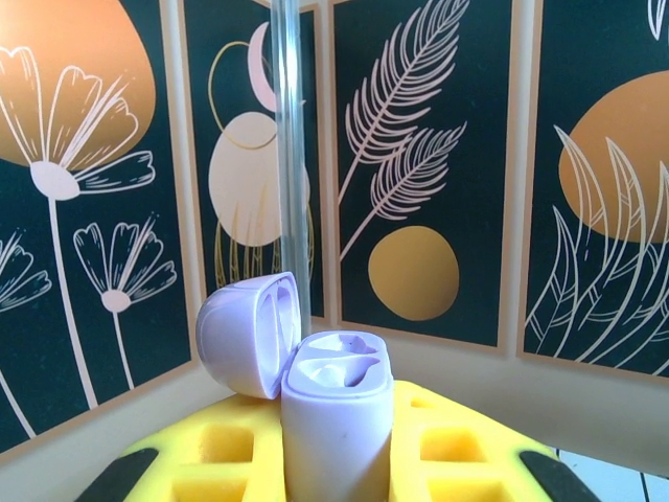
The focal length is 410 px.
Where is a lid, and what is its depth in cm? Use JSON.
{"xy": [249, 326], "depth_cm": 7.3}
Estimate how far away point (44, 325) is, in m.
0.49
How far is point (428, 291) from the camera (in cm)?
76.1
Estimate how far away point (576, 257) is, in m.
0.63
